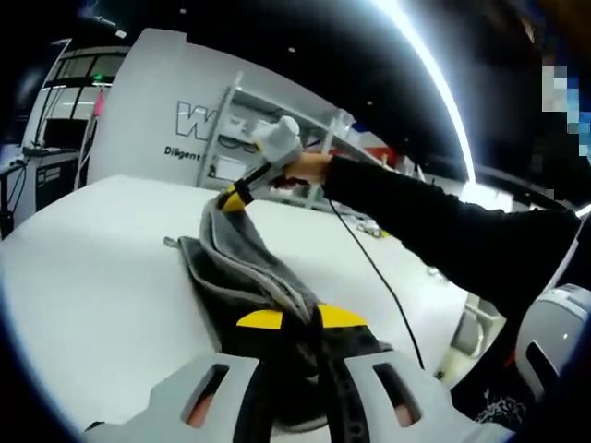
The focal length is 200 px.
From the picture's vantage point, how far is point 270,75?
8.007 feet

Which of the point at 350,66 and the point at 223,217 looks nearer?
the point at 223,217

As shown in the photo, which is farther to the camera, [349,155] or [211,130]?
[349,155]

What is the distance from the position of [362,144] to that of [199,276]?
14.647 feet

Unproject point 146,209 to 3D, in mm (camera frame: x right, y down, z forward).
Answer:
(-422, -30, 421)

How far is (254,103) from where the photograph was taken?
2172 millimetres

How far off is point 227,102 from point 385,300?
2.23 meters

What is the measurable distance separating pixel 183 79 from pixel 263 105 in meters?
1.25

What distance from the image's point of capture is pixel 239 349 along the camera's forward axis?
2.55 inches

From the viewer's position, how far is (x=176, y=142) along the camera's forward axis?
2.08m

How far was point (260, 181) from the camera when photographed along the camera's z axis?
0.34 metres

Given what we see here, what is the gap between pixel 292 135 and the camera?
0.963ft

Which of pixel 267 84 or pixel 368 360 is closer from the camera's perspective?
pixel 368 360

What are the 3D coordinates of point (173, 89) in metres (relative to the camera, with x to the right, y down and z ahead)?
(-1.672, -1.748, 1.754)

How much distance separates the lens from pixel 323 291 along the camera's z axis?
0.34 meters

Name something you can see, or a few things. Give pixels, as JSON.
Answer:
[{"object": "white table", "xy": [102, 268]}, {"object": "grey towel", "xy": [242, 268]}]

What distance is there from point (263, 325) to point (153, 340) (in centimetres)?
14.6

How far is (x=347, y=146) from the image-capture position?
308.7 cm
